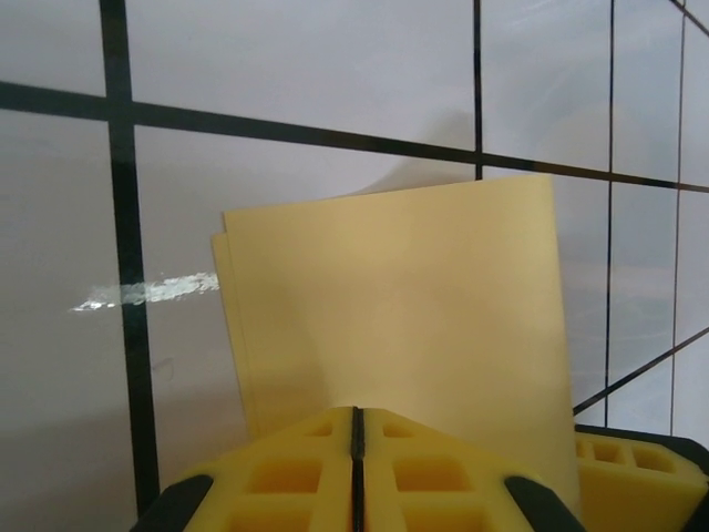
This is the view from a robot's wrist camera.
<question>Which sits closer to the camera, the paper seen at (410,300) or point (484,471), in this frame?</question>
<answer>point (484,471)</answer>
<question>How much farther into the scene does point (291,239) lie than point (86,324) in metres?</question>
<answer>0.023 meters</answer>
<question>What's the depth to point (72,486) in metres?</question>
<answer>0.071 meters</answer>
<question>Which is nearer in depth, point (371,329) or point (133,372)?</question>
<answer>point (133,372)</answer>
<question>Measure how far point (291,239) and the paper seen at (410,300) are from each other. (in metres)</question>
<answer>0.036 meters</answer>
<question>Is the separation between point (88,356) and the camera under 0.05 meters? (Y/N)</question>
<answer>N</answer>
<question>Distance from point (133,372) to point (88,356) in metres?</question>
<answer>0.008 meters</answer>
